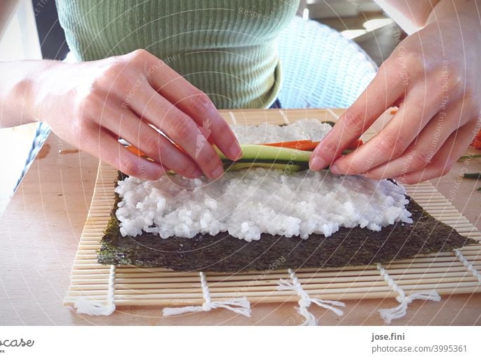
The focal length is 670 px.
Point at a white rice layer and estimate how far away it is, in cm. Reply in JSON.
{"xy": [259, 199], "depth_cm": 38.9}
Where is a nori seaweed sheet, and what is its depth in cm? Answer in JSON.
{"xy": [282, 246], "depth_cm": 35.9}
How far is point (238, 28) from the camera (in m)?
0.543
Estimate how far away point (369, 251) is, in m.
0.357
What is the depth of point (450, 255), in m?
0.361
